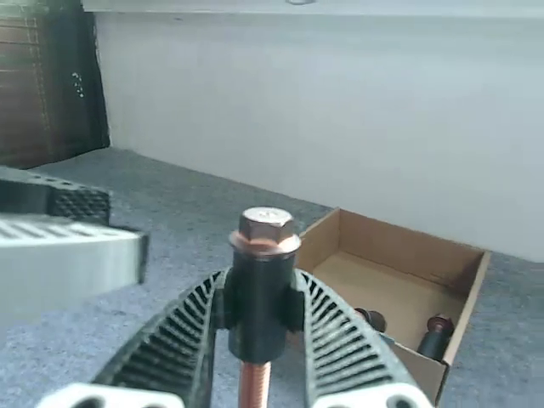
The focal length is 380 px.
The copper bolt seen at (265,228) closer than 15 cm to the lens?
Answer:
yes
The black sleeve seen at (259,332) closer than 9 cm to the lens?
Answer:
no
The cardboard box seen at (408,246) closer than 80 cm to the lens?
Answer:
yes
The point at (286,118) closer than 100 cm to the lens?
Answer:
yes
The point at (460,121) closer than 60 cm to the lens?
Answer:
yes
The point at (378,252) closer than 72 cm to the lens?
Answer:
yes
